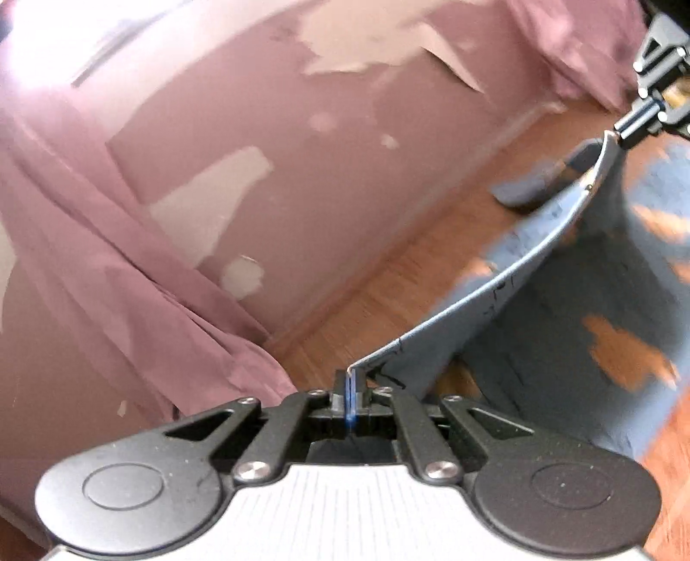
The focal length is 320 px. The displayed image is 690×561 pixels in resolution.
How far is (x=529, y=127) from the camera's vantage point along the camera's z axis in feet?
1.81

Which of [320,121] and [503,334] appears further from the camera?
[320,121]

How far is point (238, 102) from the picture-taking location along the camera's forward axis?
1.544 feet

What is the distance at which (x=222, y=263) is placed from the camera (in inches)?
21.51

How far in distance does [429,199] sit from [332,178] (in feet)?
0.63

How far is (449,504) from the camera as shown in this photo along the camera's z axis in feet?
0.16

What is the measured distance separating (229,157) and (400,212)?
349 mm

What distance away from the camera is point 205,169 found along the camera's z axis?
1.606 feet

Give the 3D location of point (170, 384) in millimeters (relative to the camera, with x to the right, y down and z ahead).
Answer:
(-308, 152, 478)

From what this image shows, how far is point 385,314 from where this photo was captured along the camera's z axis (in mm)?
434

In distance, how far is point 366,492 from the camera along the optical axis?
0.176 ft

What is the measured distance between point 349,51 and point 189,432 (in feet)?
2.21

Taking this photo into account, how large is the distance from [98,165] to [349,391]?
54.9 cm

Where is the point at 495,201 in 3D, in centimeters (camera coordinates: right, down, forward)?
(23.4, -15.1, 45.6)

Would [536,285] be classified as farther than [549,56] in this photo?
No

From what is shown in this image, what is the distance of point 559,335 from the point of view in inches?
9.32

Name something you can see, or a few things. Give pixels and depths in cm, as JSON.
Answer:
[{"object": "curtain", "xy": [130, 276], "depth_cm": 41.7}, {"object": "wooden floor", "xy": [388, 298], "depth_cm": 45.7}, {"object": "pink wall", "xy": [268, 108], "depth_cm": 49.2}, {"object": "pants", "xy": [561, 276], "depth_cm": 27.0}]

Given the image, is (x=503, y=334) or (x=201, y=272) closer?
(x=503, y=334)
